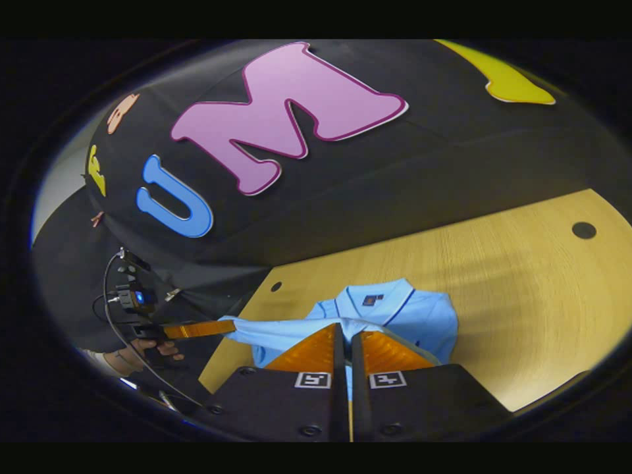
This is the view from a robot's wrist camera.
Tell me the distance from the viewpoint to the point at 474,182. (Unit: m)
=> 0.319
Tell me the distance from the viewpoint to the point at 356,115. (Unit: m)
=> 0.271
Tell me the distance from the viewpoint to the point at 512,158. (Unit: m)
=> 0.239
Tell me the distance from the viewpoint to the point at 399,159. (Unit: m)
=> 0.326
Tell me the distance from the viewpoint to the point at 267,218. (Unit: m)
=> 0.527
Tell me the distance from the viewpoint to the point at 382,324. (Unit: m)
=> 0.330
